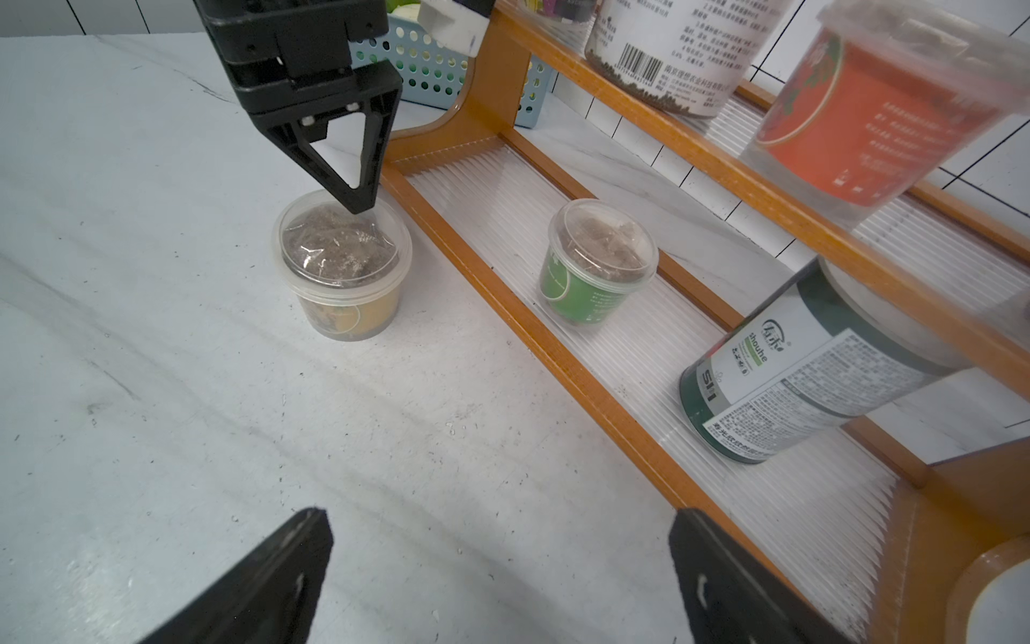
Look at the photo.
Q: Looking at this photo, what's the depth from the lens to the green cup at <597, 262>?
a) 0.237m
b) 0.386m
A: a
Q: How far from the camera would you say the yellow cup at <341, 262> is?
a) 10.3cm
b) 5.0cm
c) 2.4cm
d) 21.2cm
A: d
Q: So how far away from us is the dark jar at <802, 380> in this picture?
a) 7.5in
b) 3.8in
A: a
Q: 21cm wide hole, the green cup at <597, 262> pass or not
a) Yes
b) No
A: a
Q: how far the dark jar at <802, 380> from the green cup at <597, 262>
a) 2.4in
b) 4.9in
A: b
